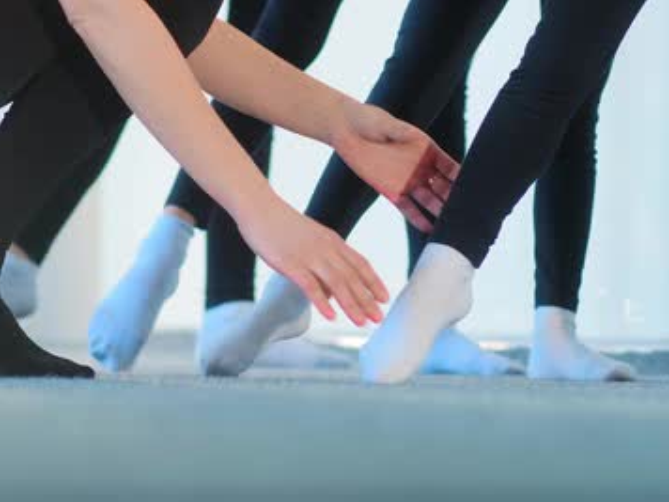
<question>Is the white sock at (x=140, y=296) nearer to the point the photo was taken from than pixel (x=500, y=277)? Answer yes or no.</question>
<answer>Yes</answer>
<question>How far is pixel (x=232, y=252) located from the white sock at (x=140, y=296) in feet?</question>
<answer>About 0.5 ft</answer>
<question>What's the camera's distance to pixel (x=232, y=252) in feet?</question>
<answer>About 11.0 ft</answer>
